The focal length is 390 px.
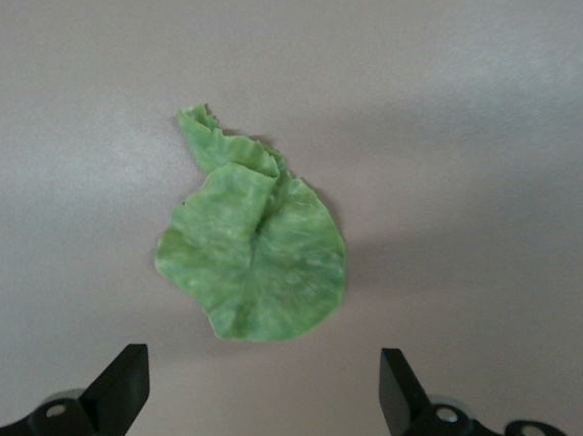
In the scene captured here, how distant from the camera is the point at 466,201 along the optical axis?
0.236 metres

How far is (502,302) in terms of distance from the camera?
0.247 m

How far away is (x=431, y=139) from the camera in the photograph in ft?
0.753

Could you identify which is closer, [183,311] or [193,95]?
[193,95]

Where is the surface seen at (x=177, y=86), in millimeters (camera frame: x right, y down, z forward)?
(-66, -75, 225)

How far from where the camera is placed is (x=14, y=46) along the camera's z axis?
0.725ft

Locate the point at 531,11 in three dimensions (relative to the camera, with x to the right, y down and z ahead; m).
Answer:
(0.133, -0.115, 0.217)

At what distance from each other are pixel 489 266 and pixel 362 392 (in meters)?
0.115

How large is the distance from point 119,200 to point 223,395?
0.471 ft

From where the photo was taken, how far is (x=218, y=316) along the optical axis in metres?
0.245

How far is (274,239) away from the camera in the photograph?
0.232 m

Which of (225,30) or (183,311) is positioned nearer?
(225,30)

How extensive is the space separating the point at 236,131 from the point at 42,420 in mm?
168

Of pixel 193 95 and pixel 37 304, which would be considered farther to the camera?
pixel 37 304

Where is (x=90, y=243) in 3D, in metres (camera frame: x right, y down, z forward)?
(-0.124, 0.016, 0.241)

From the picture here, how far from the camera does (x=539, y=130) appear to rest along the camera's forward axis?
0.228 meters

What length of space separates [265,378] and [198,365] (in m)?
0.045

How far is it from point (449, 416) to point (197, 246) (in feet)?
0.545

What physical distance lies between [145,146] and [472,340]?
23.6cm

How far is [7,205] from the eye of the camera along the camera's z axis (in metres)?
0.237

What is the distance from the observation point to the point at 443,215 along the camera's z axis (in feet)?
0.779
